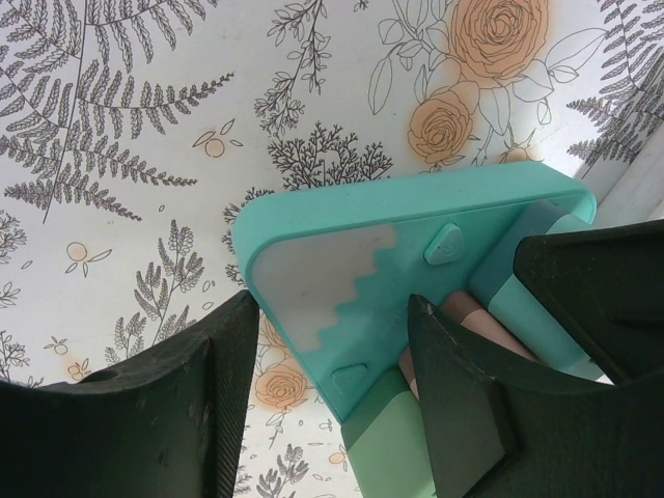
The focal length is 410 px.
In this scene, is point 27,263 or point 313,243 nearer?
point 313,243

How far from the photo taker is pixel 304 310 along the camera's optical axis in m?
0.133

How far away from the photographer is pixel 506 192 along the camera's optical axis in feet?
0.460

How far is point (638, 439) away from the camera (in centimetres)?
4.0

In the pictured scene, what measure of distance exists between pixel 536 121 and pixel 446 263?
0.079m

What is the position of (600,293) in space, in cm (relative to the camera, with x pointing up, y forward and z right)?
(-1.1, 10.7, 7.2)

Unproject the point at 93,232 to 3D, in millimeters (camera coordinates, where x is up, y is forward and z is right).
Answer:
(7, 166, -96)

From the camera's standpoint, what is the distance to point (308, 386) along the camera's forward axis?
214 millimetres

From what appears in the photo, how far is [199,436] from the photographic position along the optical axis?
8.6 cm

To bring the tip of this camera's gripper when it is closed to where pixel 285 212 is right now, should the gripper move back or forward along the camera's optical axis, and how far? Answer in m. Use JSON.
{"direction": "back", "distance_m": 0.026}

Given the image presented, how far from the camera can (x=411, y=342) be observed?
139 mm

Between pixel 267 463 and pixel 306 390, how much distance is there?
0.191 feet

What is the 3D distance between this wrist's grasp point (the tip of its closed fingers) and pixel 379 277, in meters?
0.022

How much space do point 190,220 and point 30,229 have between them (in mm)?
63

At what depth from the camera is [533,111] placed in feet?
0.548

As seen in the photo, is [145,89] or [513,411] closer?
[513,411]

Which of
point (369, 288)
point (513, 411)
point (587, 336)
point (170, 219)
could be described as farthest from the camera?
point (170, 219)

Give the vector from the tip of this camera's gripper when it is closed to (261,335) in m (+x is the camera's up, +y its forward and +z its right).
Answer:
(-0.023, 0.048, -0.033)

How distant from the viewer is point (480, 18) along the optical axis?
15.0 centimetres

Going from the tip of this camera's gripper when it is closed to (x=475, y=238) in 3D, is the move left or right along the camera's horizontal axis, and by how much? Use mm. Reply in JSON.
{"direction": "right", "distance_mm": 50}

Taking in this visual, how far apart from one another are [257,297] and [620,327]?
99mm

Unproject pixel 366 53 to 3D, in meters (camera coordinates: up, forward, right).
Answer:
(0.073, 0.150, 0.014)

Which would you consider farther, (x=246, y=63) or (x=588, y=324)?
(x=246, y=63)

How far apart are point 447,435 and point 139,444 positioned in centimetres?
6.7

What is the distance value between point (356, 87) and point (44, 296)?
159mm

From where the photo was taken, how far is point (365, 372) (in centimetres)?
16.0

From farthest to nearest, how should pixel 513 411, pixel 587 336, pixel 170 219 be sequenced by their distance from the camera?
pixel 170 219, pixel 587 336, pixel 513 411
